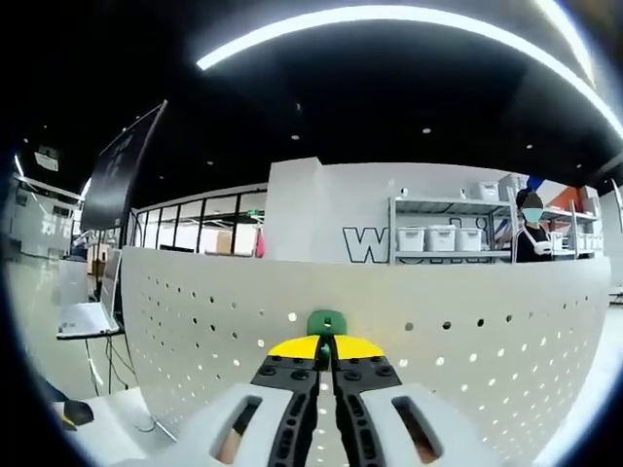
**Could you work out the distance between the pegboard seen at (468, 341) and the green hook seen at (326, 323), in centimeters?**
A string stretched from the pegboard seen at (468, 341) to the green hook seen at (326, 323) would measure 9.6cm.

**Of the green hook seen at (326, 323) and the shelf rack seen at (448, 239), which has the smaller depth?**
Between the green hook seen at (326, 323) and the shelf rack seen at (448, 239), the one closer to the camera is the green hook.

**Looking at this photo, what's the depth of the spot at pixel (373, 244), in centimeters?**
The distance from the camera to the spot at pixel (373, 244) is 257.0cm.

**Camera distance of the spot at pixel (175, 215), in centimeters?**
Seen from the camera, the spot at pixel (175, 215) lies at a depth of 409.6cm.

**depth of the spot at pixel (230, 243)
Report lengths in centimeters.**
The spot at pixel (230, 243) is at a depth of 371.0cm.

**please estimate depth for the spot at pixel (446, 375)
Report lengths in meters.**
The spot at pixel (446, 375) appears at a camera distance of 0.097m.

